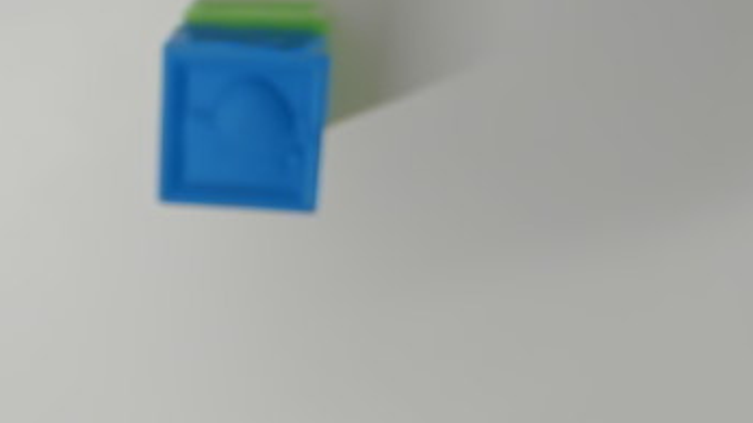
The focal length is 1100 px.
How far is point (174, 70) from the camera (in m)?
0.354
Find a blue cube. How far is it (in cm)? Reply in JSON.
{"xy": [246, 87], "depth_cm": 35.8}
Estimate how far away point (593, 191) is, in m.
0.472
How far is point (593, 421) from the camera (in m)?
0.503
